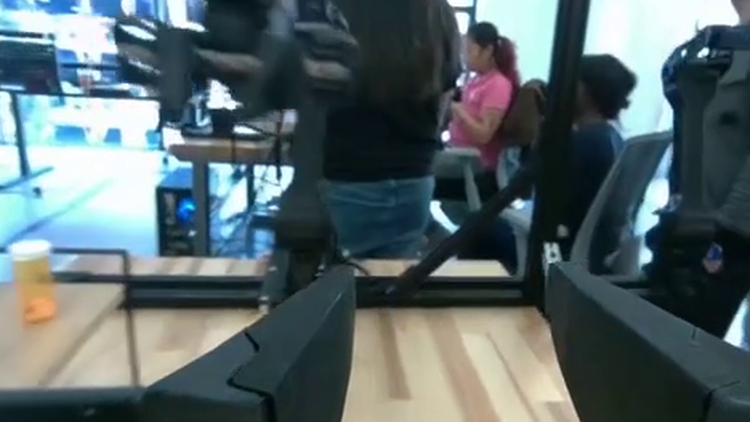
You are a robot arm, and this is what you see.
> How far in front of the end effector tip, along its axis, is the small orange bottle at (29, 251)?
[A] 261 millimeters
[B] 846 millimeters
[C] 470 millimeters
A
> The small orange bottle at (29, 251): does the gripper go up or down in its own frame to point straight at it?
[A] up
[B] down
B
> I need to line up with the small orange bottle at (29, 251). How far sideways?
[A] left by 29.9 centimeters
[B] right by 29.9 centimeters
A
